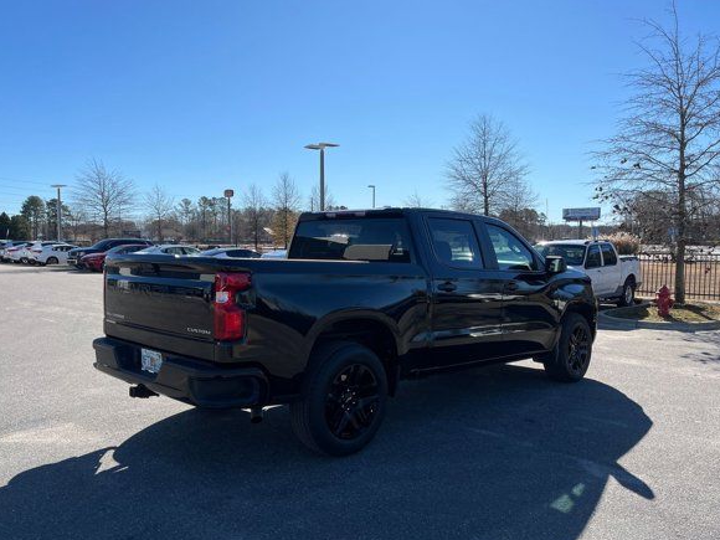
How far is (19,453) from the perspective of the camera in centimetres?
445

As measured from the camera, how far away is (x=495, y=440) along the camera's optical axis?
4.92 m

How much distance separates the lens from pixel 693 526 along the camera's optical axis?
137 inches

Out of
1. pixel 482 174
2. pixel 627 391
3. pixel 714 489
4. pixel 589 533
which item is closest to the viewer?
pixel 589 533

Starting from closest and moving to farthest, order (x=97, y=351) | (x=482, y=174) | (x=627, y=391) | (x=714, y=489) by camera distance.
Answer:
(x=714, y=489), (x=97, y=351), (x=627, y=391), (x=482, y=174)

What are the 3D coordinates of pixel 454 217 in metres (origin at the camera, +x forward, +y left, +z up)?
(5.69, -0.90, 0.49)

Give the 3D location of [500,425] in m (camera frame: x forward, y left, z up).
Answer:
(5.33, -1.25, -1.37)

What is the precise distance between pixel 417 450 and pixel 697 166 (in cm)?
1189

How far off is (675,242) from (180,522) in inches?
536

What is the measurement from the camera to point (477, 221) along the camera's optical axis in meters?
5.93

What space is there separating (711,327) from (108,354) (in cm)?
1153

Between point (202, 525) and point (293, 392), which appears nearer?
point (202, 525)

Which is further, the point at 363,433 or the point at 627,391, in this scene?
the point at 627,391

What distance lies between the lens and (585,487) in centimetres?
399

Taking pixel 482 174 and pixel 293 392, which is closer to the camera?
pixel 293 392

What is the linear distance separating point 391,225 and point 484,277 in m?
1.05

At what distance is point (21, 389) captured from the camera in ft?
20.8

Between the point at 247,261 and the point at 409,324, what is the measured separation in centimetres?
161

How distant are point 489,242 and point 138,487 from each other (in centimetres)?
383

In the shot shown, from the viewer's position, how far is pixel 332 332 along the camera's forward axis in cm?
452

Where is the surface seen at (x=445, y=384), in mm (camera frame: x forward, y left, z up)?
(6855, -968, -1303)

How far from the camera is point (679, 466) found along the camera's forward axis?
4428 mm

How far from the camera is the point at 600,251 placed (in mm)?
14650
